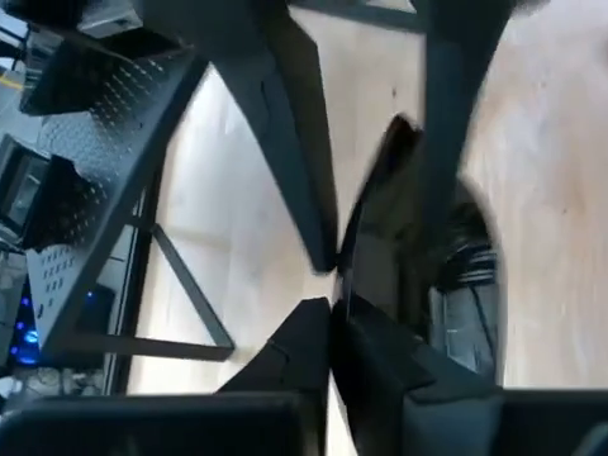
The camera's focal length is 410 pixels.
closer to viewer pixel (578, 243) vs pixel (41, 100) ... pixel (578, 243)
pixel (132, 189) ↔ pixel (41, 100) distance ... 11.9 cm
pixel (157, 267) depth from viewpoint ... 47.9 cm
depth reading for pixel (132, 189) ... 22.6 cm
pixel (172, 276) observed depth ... 45.4 cm
